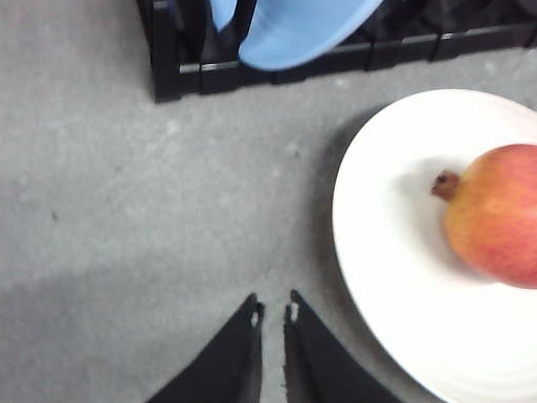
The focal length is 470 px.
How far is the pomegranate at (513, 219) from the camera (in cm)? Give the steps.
Real size ≈ 7.3 cm
Endpoints: (513, 144), (513, 285)
Apparent size = 285 - 144 = 141 px
Distance = focal length × real size / apparent size = 470 × 7.3 / 141 = 24.3 cm
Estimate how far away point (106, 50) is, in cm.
31.2
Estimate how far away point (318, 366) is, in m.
0.088
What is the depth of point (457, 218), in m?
0.259
